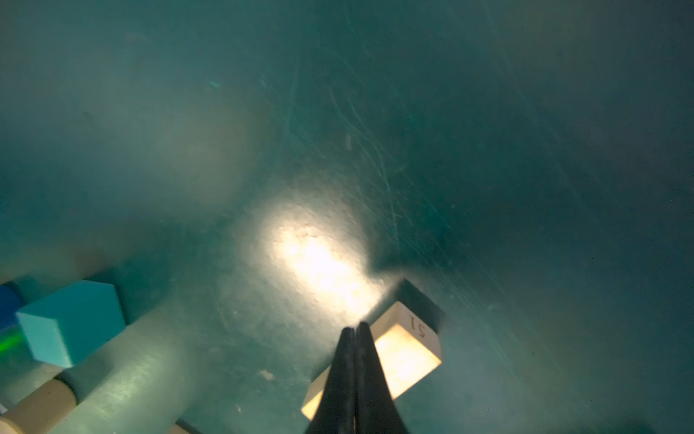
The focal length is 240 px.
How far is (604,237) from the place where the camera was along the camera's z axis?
0.089 meters

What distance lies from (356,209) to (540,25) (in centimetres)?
8.6

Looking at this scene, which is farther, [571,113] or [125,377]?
[125,377]

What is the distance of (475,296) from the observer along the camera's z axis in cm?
10.5

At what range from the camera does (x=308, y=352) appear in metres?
0.134

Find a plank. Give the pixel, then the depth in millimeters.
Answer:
(407, 349), 101 millimeters

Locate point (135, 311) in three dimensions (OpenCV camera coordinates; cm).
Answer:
(-13.8, 6.8, 15.7)

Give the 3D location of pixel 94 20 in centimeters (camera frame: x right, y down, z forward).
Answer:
(-11.9, -7.8, 11.3)

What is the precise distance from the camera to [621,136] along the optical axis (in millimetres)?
81

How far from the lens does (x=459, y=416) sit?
0.120 m

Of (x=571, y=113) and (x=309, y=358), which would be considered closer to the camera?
(x=571, y=113)

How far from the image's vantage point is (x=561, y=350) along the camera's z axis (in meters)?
0.102

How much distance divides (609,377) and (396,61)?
0.484 ft

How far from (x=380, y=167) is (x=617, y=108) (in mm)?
79

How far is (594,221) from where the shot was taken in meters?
0.089

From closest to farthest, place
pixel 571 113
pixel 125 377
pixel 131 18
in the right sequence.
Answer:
pixel 571 113
pixel 131 18
pixel 125 377

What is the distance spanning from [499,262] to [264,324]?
121 millimetres

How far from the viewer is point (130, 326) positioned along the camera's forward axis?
16.2cm
